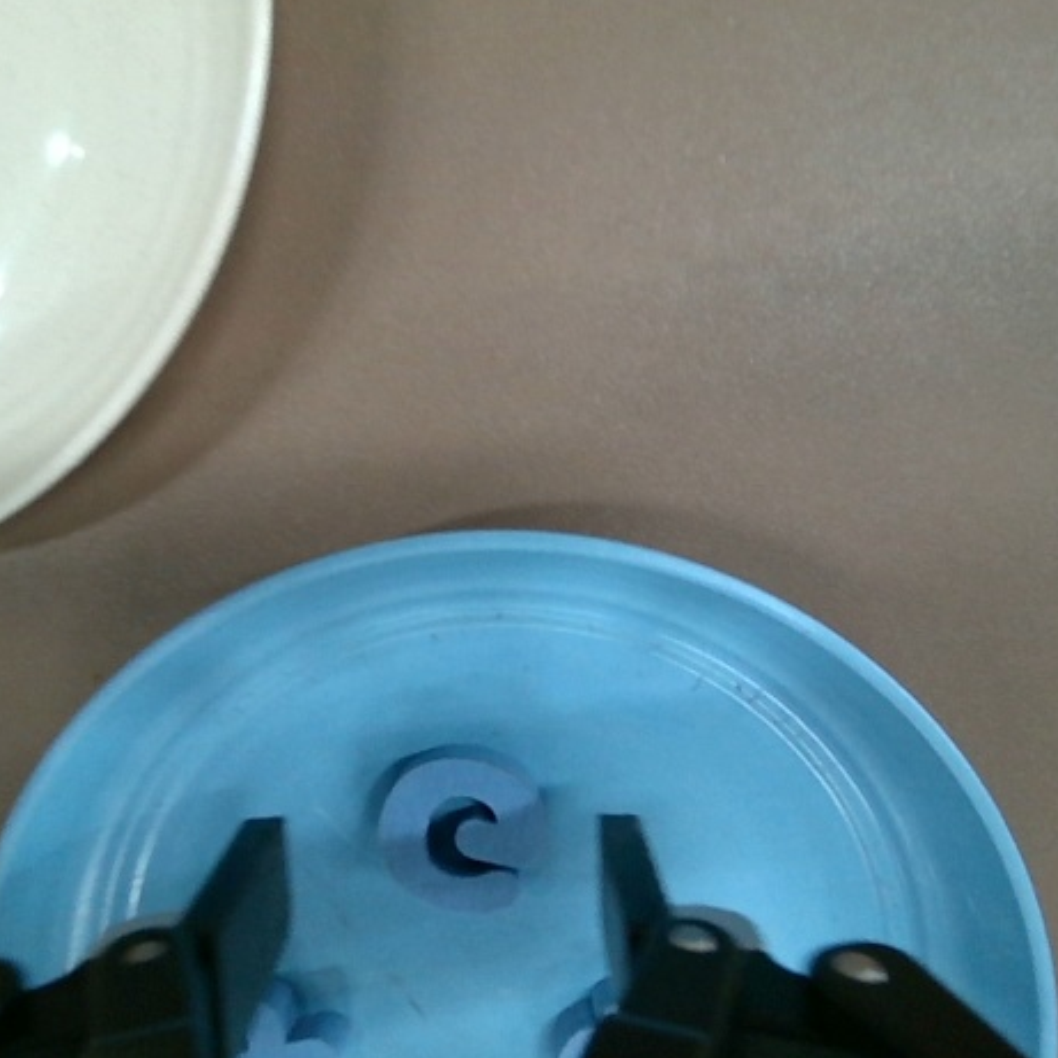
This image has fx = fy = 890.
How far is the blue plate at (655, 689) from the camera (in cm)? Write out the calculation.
Real size ≈ 17.5 cm
Edge pixels: (17, 806), (994, 806)
Size in the image = 994 - 17 = 977 px
Distance from the camera = focal length × real size / size in the image = 890 × 17.5 / 977 = 15.9 cm
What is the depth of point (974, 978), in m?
0.169
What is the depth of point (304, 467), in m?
0.176
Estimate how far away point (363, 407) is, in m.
0.174
